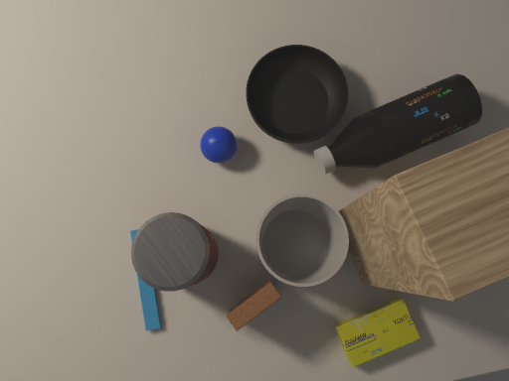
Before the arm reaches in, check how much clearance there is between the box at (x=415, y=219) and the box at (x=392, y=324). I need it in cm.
3.0

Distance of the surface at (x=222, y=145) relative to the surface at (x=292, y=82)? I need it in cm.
12.5

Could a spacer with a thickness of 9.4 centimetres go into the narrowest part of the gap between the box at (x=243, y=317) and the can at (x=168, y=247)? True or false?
false

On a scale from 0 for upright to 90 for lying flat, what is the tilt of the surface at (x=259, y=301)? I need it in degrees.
90

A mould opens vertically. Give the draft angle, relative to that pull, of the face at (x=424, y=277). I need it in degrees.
0

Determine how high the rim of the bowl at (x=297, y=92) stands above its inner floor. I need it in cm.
3.0

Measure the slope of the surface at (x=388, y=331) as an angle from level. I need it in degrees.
0

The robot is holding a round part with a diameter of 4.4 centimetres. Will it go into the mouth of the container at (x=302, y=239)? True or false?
true

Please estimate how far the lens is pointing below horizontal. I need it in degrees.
81

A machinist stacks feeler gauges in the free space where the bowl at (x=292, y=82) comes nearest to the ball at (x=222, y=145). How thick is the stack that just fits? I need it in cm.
2.8

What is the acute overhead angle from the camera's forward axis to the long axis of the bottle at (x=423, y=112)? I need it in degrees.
68

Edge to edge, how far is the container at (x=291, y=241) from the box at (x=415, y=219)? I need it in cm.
0.5

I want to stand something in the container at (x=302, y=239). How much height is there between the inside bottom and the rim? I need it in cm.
7.6

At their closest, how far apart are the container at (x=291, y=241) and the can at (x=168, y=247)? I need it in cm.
4.4

